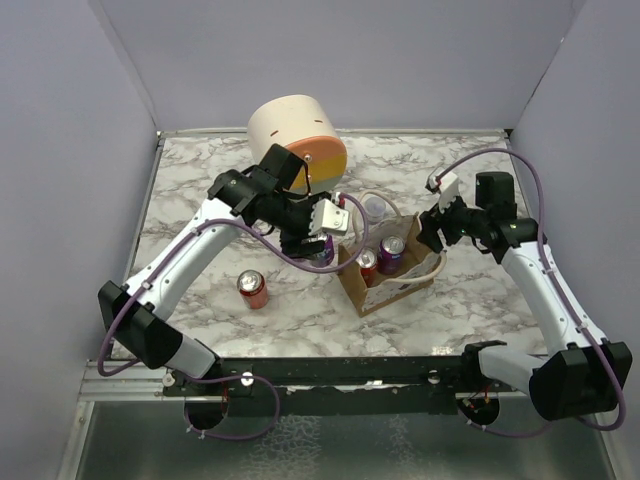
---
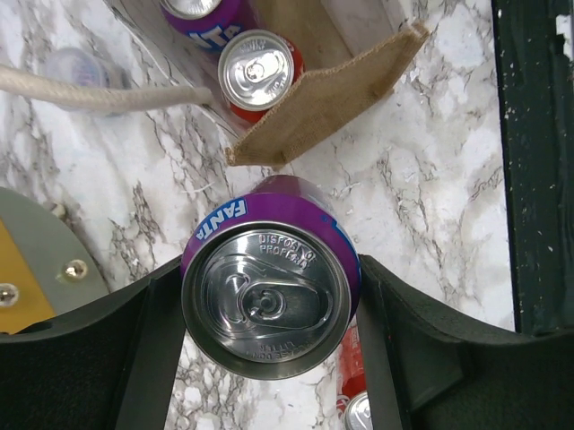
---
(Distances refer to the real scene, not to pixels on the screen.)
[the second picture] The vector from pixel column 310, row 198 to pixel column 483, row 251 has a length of 0.283 m.
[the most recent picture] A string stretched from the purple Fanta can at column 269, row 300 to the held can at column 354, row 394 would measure 0.194 m.
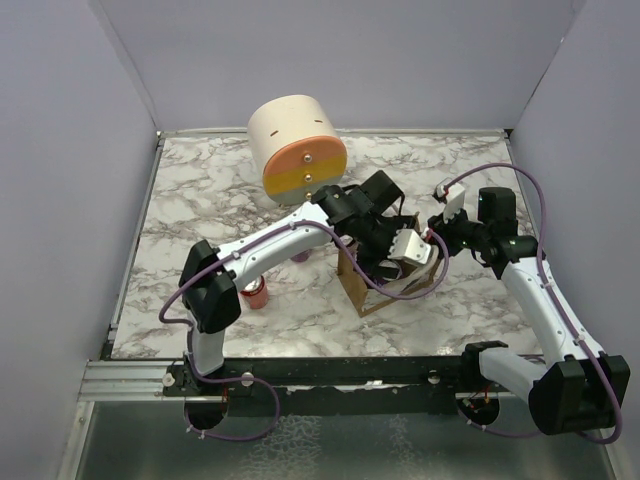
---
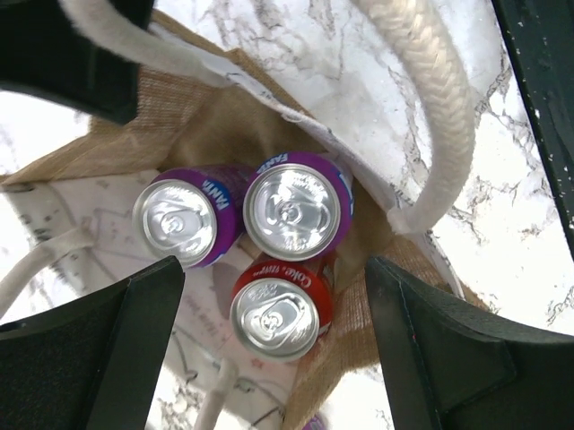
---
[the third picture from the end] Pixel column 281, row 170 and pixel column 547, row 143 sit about 0.255 m from each other.
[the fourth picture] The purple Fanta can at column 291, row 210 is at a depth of 0.194 m.
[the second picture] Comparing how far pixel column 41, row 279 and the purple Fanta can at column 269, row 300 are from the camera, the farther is pixel column 41, row 279.
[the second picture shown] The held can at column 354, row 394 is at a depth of 0.267 m.
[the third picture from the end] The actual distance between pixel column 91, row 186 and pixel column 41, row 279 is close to 0.124 m.
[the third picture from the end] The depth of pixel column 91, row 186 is 0.399 m.
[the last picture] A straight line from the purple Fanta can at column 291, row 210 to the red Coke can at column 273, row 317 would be 0.064 m long.
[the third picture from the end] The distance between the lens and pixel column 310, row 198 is 0.136 m.
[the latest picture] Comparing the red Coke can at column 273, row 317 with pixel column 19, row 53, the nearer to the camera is pixel column 19, row 53.
